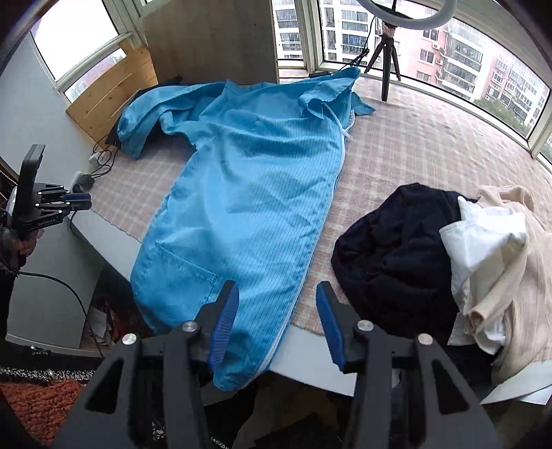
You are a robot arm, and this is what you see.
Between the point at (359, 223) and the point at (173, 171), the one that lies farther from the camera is the point at (173, 171).
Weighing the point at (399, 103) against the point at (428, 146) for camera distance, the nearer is the point at (428, 146).
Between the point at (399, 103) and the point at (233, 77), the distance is 50 cm.
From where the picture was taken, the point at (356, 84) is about 48 cm away.
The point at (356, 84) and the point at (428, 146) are 29 cm apart.
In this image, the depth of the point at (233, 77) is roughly 54 cm.
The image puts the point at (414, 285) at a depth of 18 cm.
